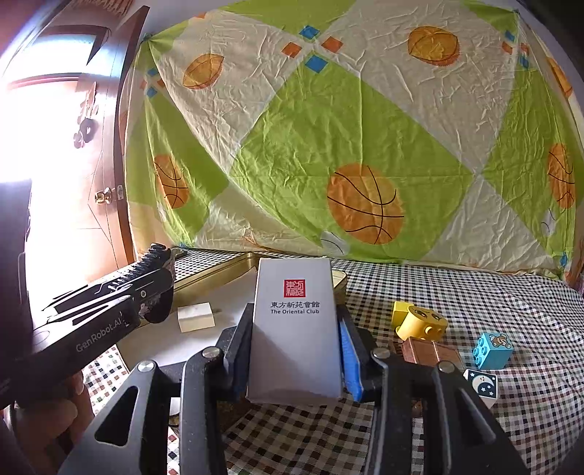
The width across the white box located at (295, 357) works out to 1.6 inches.
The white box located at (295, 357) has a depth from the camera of 3.6 inches.
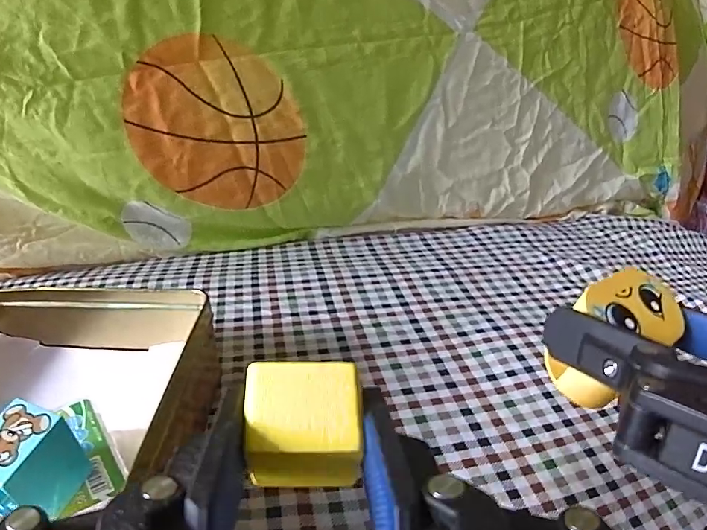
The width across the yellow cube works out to 1.1 inches.
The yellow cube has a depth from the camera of 4.0 inches.
